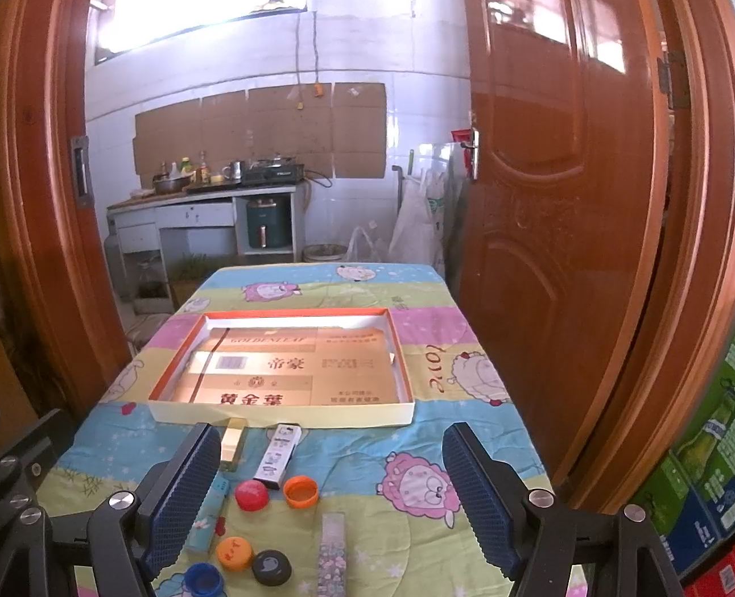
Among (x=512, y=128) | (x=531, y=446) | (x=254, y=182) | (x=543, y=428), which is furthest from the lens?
(x=254, y=182)

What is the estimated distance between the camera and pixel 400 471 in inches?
11.98

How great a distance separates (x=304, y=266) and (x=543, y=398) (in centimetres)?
65.4

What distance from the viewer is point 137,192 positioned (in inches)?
71.79

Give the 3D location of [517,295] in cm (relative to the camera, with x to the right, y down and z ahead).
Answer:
(40.4, -1.4, 88.3)

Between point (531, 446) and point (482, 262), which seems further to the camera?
point (482, 262)

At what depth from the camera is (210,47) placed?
1.797m

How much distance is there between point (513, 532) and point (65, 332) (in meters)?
0.485

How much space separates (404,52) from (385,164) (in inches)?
32.49

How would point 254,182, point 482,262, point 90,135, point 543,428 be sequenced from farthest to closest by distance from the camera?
point 90,135 → point 254,182 → point 482,262 → point 543,428

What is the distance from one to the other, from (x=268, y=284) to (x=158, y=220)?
1484mm

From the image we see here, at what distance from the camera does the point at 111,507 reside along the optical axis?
57 millimetres

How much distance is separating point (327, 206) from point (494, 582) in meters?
2.263

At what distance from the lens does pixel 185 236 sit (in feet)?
6.764

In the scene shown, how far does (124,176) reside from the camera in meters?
2.092

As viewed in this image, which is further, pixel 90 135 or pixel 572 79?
pixel 90 135

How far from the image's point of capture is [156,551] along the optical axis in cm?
5.5

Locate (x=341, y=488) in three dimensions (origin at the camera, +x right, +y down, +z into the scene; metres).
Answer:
(-0.021, 0.170, 0.282)

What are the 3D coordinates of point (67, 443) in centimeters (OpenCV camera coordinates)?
(-13.0, 6.0, 10.1)

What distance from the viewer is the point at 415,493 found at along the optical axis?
0.280 m

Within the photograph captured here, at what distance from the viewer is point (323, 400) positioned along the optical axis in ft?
1.298

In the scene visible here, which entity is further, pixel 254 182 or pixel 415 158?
pixel 415 158

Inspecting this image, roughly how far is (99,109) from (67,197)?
268.8 centimetres
